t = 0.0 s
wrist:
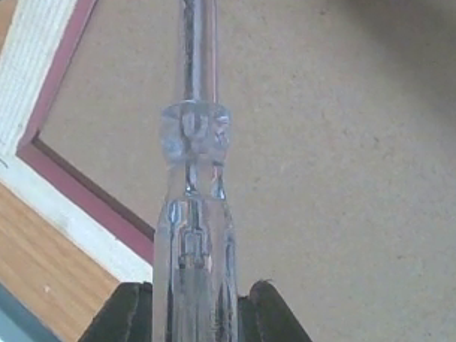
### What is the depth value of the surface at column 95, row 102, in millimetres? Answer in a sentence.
The depth is 161 millimetres.

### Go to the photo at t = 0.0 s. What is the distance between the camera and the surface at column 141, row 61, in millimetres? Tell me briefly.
Looks like 148 millimetres.

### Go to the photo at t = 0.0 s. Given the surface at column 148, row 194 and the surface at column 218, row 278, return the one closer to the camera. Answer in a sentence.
It looks like the surface at column 218, row 278 is nearer.

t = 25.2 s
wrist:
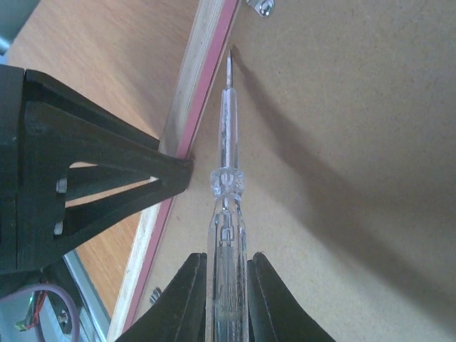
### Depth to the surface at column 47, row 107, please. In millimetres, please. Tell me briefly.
Somewhere near 99 millimetres.

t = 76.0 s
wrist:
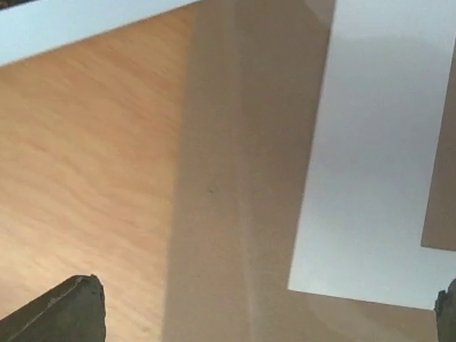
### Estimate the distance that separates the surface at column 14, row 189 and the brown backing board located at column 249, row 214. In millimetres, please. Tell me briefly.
roughly 92 millimetres

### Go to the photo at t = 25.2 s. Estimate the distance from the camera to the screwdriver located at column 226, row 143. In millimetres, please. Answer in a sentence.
I'd say 104 millimetres.

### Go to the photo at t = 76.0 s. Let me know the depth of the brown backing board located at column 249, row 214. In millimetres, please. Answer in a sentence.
It's about 183 millimetres away.

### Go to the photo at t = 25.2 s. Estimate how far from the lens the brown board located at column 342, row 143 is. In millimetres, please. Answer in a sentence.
Its depth is about 107 millimetres.

